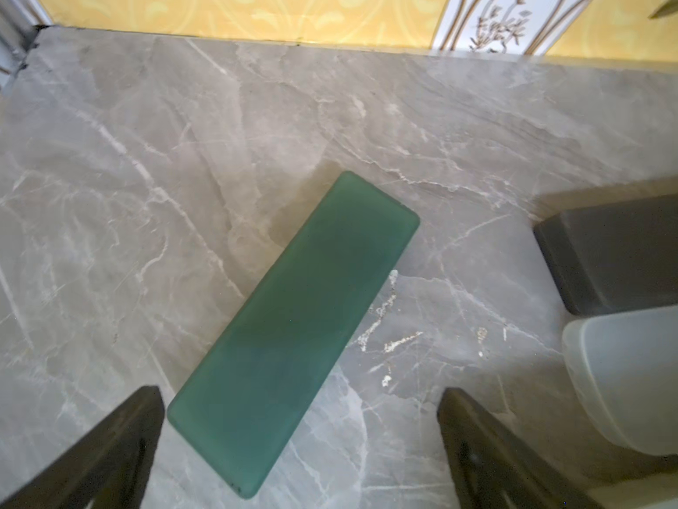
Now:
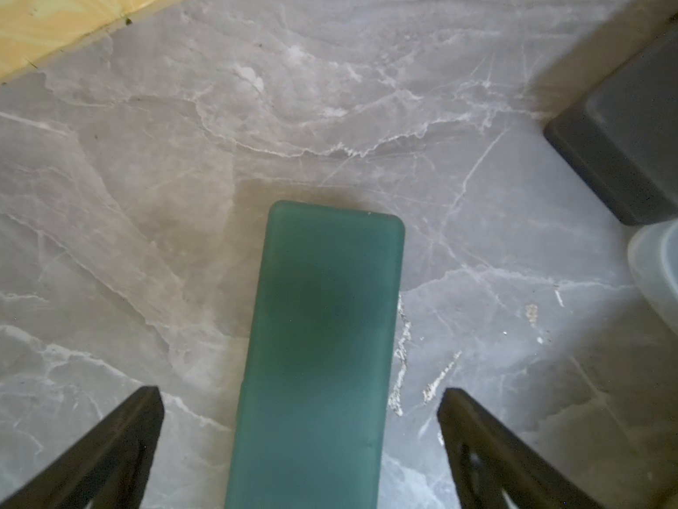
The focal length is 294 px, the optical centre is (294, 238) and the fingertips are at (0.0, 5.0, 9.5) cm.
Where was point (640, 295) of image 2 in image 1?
[562, 361]
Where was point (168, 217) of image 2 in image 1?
[270, 155]
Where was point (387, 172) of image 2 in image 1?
[420, 200]
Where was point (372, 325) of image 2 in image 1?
[368, 276]
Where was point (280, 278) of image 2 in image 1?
[325, 217]
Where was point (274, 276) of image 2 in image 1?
[325, 210]
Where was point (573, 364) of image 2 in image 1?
[498, 382]
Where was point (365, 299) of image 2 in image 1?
[372, 257]
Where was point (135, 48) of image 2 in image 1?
[298, 59]
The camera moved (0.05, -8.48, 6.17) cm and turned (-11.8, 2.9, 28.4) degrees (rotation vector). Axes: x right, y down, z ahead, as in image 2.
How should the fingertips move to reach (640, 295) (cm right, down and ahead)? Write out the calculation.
Same point in image 1: (562, 361)
Lens distortion: small
Corrected for the turn = (562, 361) rotated by (11.8, -2.9, -28.4) degrees = (542, 166)
Disparity in y = 166 - 295 = -129 px
Pixels from centre = 166 - 238 = -72 px
Depth = (focal length * move down - pixels from centre * move ahead) / disparity = (294 * (-8.48) - (-72) * 6.17) / (-129) = (-2493.12 - (-444.24)) / (-129) = -2048.88 / (-129) = 15.9 cm
Right of the camera ~ 18.7 cm
Down from the camera ~ 2.9 cm
From the fingertips = (right, down, depth) - fingertips = (18.7, 2.9, 15.9) - (0.0, 5.0, 9.5) = (18.7, -2.1, 6.4) cm
Between the fingers? no
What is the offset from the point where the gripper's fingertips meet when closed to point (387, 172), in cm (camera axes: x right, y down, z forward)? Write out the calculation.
Same point in image 1: (420, 200)
Lens distortion: small
Corrected for the turn = (420, 200) rotated by (11.8, -2.9, -28.4) degrees = (362, 84)
Disparity in y = 84 - 172 = -88 px
Pixels from centre = 84 - 238 = -154 px
Depth = (focal length * move down - pixels from centre * move ahead) / disparity = (294 * (-8.48) - (-154) * 6.17) / (-88) = (-2493.12 - (-950.18)) / (-88) = -1542.94 / (-88) = 17.5 cm
Right of the camera ~ 5.5 cm
Down from the camera ~ -3.7 cm
From the fingertips = (right, down, depth) - fingertips = (5.5, -3.7, 17.5) - (0.0, 5.0, 9.5) = (5.5, -8.7, 8.0) cm
Between the fingers? no
